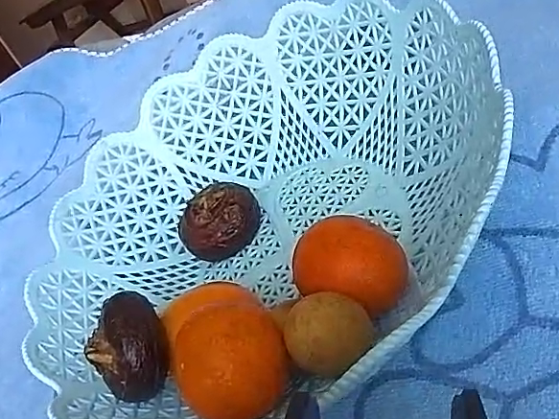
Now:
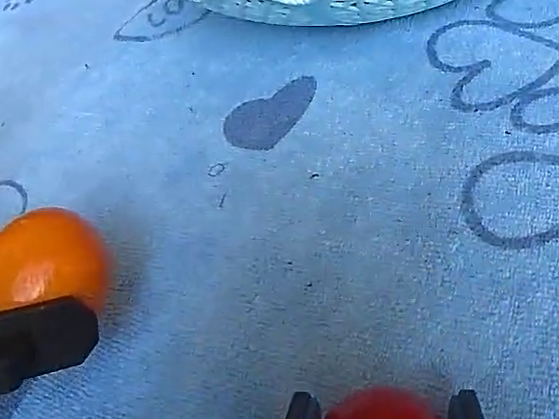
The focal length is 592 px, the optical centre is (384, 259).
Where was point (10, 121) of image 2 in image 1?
out of view
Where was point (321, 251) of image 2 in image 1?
out of view
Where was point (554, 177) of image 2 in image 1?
out of view
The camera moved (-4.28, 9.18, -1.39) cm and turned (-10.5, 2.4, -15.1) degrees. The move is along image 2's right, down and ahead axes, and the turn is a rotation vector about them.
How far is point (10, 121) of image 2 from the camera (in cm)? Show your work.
In image 1: out of view, so can't triangulate
Depth: about 25.1 cm
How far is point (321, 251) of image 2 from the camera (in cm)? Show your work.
In image 1: out of view, so can't triangulate
Depth: about 16.4 cm
